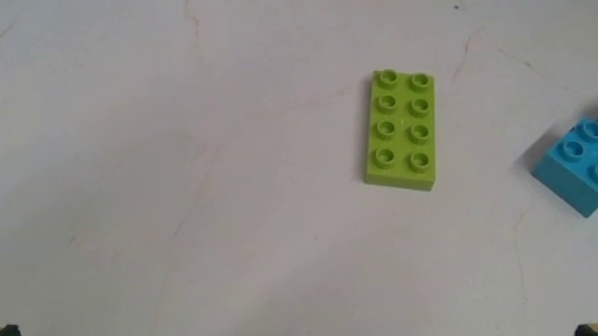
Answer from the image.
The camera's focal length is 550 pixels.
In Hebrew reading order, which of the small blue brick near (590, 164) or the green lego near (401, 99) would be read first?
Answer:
the small blue brick
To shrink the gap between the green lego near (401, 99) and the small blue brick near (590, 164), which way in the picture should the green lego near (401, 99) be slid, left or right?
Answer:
right
